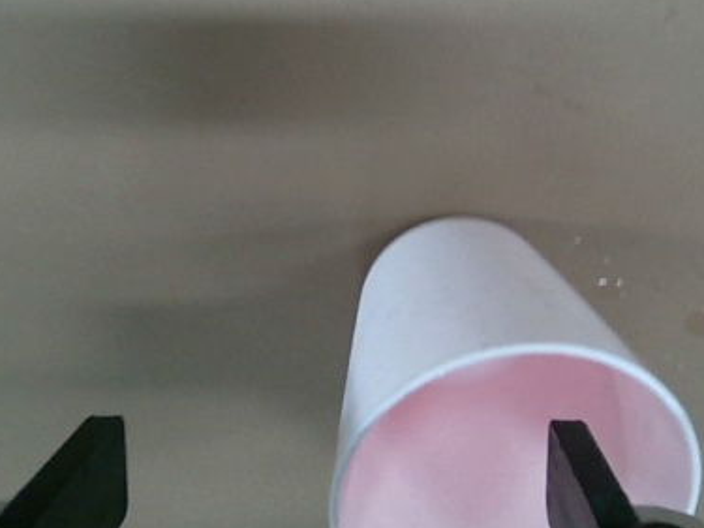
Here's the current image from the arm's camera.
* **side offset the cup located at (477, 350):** right 2.8 centimetres
